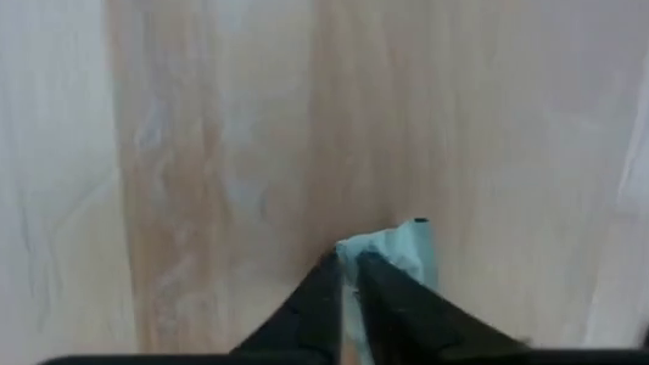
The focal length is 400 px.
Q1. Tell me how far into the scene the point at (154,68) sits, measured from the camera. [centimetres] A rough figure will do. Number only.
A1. 7

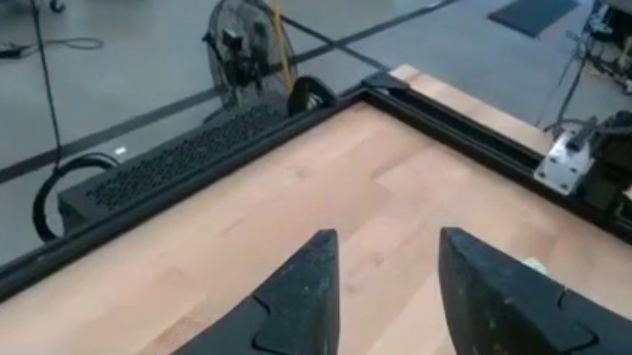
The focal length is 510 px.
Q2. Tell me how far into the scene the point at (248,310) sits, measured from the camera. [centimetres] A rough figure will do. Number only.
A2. 7

